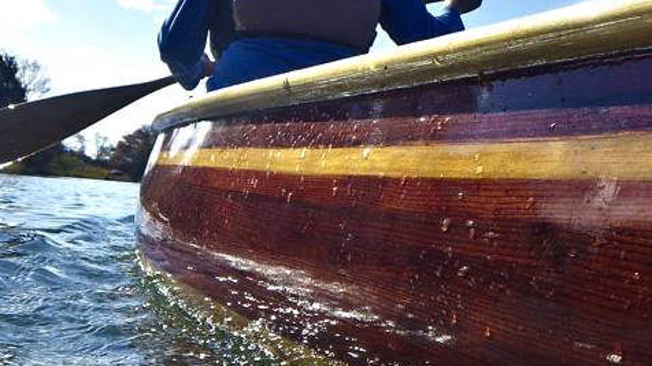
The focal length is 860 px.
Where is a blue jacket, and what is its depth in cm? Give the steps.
Pixel: (278, 50)
Edge pixels: (163, 28), (459, 14)
Size in the image = √((459 - 163)² + (28 - 14)²) = 296 px
Real size ≈ 62.0 cm
Distance = focal length · real size / size in the image = 860 · 62.0 / 296 = 180.1 cm
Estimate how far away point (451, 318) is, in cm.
101.1
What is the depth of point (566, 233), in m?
0.902
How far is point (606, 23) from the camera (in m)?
0.890
